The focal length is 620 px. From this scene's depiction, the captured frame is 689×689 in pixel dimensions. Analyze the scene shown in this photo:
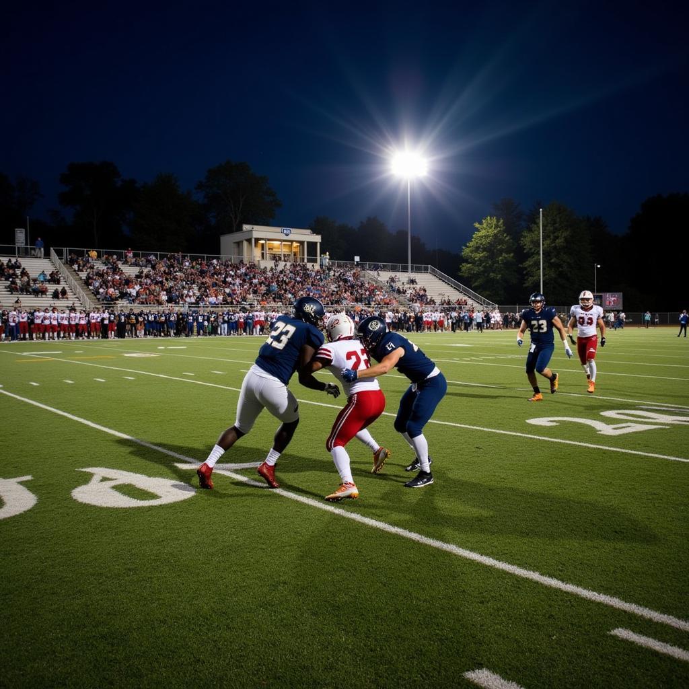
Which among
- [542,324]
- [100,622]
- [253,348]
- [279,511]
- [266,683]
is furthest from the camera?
[253,348]

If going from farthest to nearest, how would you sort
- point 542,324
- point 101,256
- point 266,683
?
point 101,256 → point 542,324 → point 266,683

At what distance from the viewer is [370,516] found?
4.92 meters

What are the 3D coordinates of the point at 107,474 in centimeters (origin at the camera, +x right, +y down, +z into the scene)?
(-236, 129, 617)

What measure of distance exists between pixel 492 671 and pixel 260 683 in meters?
1.05

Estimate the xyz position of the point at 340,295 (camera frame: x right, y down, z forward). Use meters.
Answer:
(-0.35, -3.94, 49.38)

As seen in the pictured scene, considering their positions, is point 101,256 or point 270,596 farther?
point 101,256

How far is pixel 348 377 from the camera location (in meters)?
5.07

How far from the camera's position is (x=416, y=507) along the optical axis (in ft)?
16.8

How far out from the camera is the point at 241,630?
3186mm

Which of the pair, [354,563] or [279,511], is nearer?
[354,563]

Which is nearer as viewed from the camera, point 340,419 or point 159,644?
point 159,644

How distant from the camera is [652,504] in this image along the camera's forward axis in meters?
5.11

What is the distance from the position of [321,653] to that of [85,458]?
4.69 m

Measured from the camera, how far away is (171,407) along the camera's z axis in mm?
10141

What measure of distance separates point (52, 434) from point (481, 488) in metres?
5.62

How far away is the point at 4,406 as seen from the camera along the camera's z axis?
1031 centimetres

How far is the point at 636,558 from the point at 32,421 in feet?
26.6

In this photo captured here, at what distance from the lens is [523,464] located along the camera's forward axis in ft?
21.1

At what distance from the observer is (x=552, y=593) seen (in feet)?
11.7

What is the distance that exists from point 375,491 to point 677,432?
4615 mm

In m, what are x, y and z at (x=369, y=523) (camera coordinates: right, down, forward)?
(0.19, 1.37, 4.76)

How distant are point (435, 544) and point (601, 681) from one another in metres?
1.66
